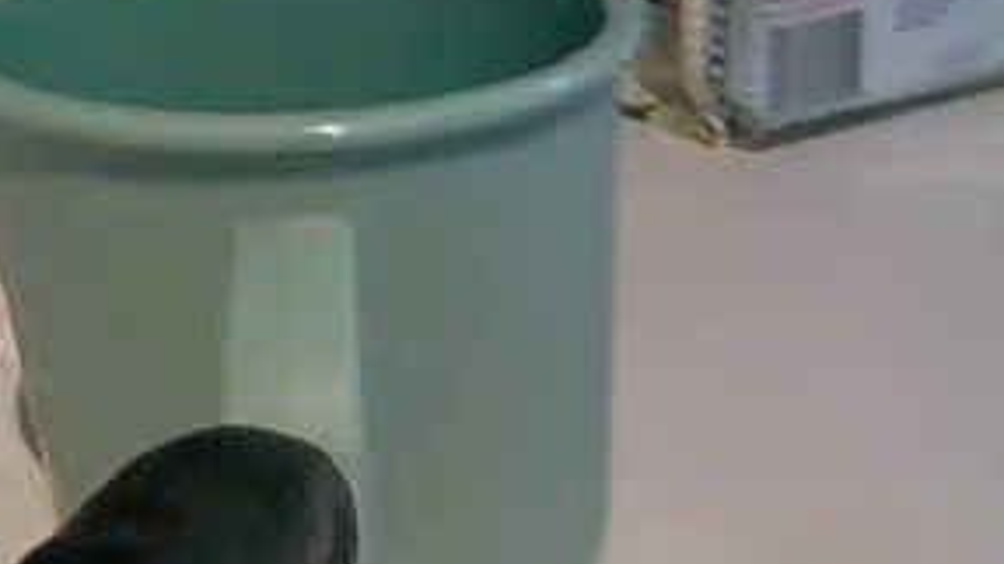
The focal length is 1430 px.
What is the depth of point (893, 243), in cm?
31.4
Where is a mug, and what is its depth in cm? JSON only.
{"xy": [299, 166], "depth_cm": 14.7}
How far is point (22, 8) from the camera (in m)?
0.181
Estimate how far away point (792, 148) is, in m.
0.355
